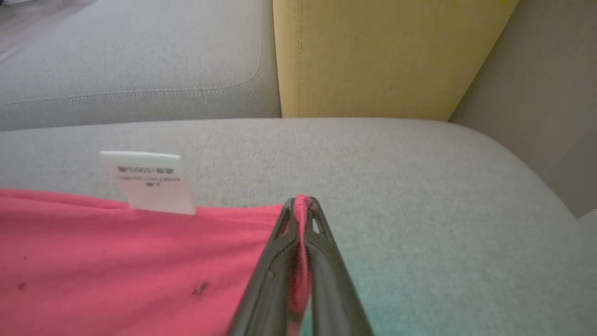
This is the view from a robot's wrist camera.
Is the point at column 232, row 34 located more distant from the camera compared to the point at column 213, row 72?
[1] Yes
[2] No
1
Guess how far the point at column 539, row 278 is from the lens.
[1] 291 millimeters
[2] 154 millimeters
2
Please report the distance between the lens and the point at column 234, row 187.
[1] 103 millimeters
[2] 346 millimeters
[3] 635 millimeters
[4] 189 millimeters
4
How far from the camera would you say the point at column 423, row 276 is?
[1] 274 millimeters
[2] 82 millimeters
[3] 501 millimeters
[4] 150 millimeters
4
